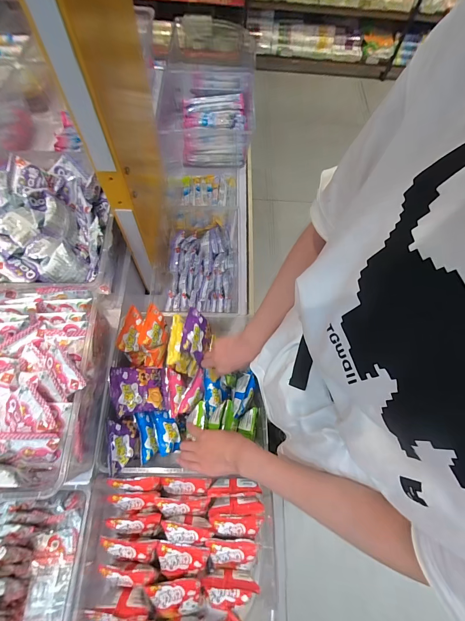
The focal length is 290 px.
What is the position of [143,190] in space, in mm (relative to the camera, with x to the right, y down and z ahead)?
(-292, -390, 940)

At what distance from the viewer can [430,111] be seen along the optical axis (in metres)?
0.182

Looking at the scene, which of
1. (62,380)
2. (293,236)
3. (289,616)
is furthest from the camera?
(293,236)

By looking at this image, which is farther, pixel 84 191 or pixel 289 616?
pixel 289 616

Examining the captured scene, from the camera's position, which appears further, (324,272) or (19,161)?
(19,161)

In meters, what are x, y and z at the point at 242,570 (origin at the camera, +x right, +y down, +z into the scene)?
(0.018, 0.463, 0.513)

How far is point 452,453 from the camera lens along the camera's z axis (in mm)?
174

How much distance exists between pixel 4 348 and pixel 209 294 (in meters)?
0.413

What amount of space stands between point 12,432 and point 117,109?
1.044 m

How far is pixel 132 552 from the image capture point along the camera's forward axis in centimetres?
49.9

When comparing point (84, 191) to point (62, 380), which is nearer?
point (62, 380)

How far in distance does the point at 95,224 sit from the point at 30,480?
429 mm

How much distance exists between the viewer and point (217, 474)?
18.84 inches

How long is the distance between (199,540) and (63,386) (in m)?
0.359

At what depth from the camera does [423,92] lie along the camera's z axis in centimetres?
18.5

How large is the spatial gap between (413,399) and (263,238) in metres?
1.769

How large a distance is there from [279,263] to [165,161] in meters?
1.136

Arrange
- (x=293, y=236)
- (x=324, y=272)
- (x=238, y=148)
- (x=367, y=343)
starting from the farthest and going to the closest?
(x=293, y=236), (x=238, y=148), (x=324, y=272), (x=367, y=343)

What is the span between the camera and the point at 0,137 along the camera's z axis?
0.733 metres

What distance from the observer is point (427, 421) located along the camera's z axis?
18.6 centimetres

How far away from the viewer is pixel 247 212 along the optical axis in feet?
3.004

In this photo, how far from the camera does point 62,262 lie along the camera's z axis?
0.537m

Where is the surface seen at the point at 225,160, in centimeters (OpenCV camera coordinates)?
(-2.5, -52.4, 100.6)
